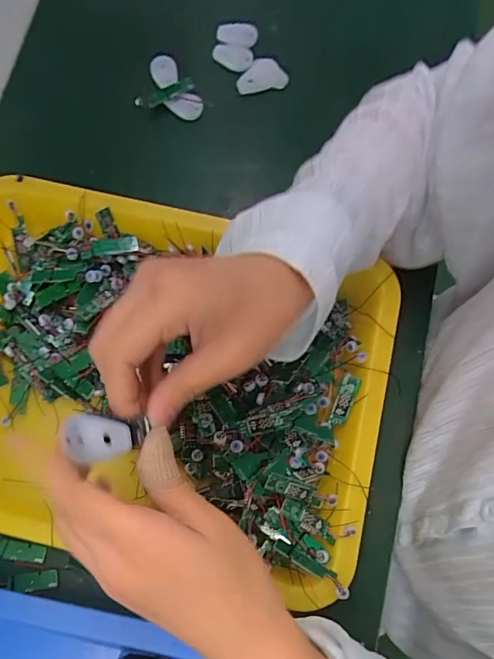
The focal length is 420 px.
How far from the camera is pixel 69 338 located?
31.2 centimetres

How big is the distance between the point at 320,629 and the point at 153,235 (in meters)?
0.296

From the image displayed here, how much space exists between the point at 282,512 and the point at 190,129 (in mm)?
345

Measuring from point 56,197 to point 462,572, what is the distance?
14.97 inches

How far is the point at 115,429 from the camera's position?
17.0 centimetres

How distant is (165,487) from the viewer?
173mm

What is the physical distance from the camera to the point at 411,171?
0.316m

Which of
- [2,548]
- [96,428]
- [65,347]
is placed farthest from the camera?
[65,347]

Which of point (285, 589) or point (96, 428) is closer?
point (96, 428)

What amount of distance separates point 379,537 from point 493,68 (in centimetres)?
27.2

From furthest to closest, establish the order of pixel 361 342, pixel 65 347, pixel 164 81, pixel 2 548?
pixel 164 81
pixel 361 342
pixel 65 347
pixel 2 548

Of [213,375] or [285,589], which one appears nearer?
[213,375]

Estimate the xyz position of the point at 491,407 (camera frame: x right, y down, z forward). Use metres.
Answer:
(0.131, 0.051, 0.264)

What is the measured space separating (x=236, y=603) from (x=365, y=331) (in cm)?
22.7

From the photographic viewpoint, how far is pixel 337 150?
1.018 ft

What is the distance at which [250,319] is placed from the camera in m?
0.205

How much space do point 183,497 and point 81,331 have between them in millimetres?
183

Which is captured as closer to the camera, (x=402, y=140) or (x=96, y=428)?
(x=96, y=428)

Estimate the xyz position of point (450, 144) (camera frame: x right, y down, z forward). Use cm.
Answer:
(10.5, -9.0, 30.5)

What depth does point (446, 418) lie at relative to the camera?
28.6 cm

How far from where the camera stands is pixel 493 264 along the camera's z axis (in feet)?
1.044

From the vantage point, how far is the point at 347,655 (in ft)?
0.590

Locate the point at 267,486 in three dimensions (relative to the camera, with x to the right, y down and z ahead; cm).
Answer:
(1.2, 10.3, 26.2)
